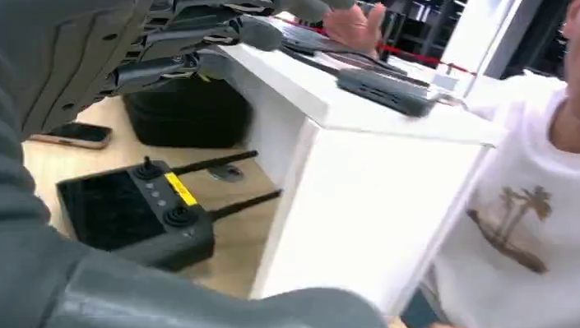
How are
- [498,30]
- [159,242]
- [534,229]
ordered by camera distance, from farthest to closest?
[498,30], [534,229], [159,242]

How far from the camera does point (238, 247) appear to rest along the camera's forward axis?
44.9cm

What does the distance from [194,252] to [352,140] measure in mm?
216

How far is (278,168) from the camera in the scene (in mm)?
600

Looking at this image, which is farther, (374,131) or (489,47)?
(489,47)

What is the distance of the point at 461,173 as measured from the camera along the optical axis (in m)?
0.303

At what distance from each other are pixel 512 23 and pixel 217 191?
381.6 cm

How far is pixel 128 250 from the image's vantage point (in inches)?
13.07

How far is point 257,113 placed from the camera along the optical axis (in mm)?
655

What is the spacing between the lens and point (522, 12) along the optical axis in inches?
132.31

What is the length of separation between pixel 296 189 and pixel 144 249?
19.1 centimetres

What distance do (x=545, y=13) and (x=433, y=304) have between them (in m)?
3.680

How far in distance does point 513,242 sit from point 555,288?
7.5 cm

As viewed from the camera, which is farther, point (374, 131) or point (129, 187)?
point (129, 187)

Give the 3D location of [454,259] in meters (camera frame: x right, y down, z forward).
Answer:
(0.289, 0.169, 0.639)

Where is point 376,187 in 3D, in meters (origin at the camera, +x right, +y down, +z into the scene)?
(0.062, 0.017, 0.262)

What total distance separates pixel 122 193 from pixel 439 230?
13.29 inches

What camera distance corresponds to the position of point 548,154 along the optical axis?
499mm

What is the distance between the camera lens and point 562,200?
0.482 m

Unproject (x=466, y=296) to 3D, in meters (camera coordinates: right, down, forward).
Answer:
(0.298, 0.225, 0.613)

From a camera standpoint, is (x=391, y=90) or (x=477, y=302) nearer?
(x=391, y=90)

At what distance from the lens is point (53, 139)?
1.790 feet

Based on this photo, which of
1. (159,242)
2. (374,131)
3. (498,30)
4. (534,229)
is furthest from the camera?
(498,30)
